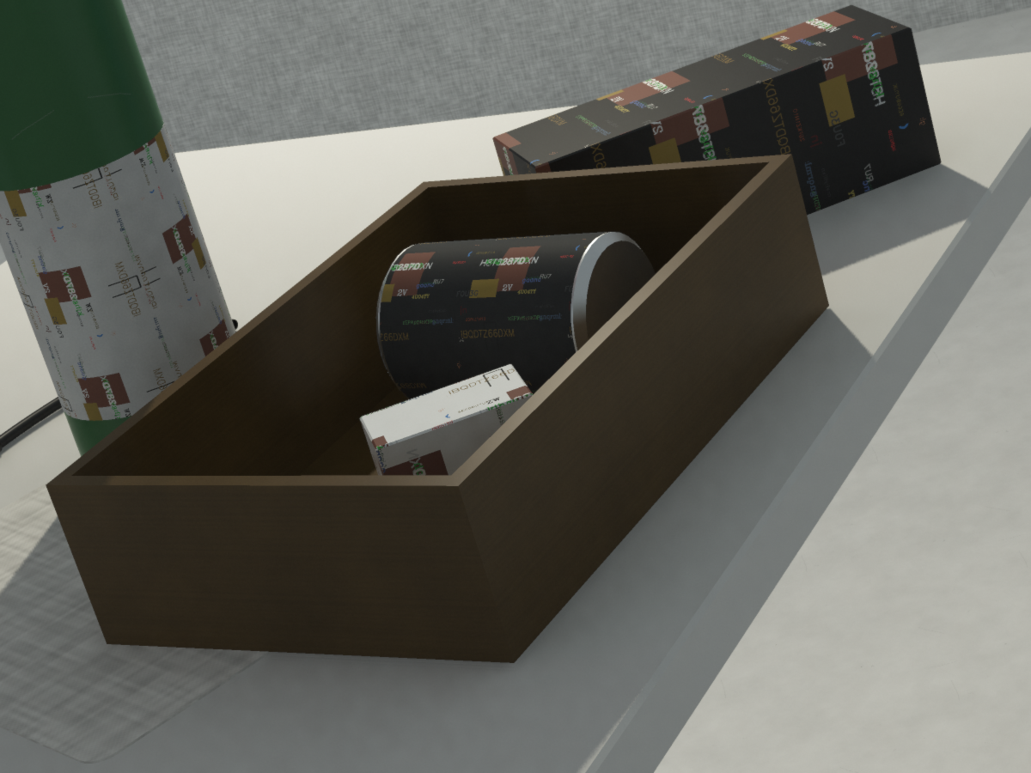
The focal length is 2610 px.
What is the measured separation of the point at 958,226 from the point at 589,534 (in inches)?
12.50

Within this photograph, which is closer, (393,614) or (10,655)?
(393,614)

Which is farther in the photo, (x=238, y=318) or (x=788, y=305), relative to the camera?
(x=238, y=318)

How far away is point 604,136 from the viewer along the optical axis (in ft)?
4.152

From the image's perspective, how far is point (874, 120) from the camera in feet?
4.261

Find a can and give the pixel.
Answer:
(501, 305)

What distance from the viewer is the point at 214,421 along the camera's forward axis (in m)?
1.123

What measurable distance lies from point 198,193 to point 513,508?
2.325 ft

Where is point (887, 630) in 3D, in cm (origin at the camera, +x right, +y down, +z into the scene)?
(39.3, 25.8, 275.9)

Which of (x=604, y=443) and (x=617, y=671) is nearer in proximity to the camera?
(x=617, y=671)

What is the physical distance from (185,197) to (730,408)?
0.273 meters

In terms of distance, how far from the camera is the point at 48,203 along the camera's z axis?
1.150m

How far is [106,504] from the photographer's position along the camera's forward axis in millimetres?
1034

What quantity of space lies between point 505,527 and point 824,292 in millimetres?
282

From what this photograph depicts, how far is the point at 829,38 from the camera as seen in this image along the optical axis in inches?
51.56

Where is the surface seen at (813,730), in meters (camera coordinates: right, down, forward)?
(0.298, 0.345, 2.621)

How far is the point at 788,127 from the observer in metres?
1.286

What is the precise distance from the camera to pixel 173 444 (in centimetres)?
110.0
